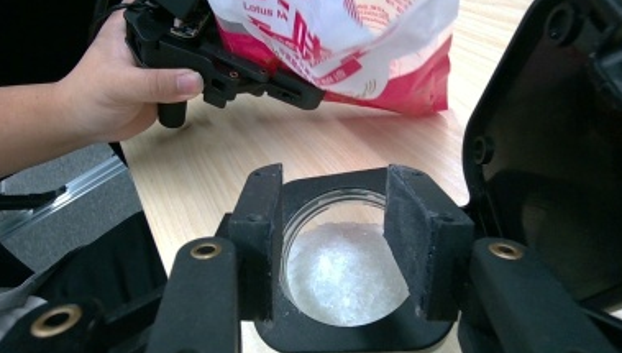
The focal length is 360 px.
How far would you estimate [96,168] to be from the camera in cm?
126.4

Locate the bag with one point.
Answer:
[343, 30]

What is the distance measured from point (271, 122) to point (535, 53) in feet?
0.76

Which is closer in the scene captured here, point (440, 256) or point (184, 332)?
point (184, 332)

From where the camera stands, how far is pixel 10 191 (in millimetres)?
1299

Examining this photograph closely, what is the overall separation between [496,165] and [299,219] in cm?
8.0

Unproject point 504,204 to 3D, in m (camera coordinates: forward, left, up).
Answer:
(0.118, -0.063, -0.009)

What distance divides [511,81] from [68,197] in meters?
1.42

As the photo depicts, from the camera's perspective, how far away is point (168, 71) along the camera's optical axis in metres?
0.23

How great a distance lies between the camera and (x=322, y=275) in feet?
0.51

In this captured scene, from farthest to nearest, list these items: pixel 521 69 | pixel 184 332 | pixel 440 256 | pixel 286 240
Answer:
pixel 286 240
pixel 521 69
pixel 440 256
pixel 184 332

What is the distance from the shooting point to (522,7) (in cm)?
31.6

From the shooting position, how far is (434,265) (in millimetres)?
77

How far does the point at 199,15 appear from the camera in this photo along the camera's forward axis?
0.23m

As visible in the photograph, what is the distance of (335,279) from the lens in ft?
0.50

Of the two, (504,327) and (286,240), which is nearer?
(504,327)

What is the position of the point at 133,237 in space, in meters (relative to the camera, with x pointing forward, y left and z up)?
(0.372, 0.188, -0.064)
